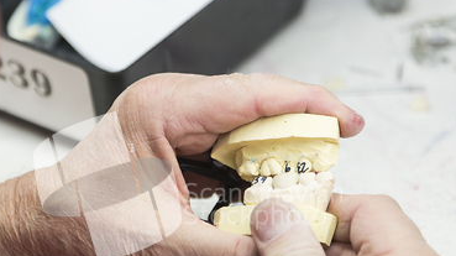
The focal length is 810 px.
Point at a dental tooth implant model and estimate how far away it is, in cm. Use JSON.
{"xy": [282, 168], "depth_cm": 41.6}
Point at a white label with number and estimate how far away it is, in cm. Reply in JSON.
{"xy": [37, 87], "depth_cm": 53.0}
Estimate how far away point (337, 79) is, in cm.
57.3
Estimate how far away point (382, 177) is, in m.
0.506
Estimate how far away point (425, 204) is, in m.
0.486
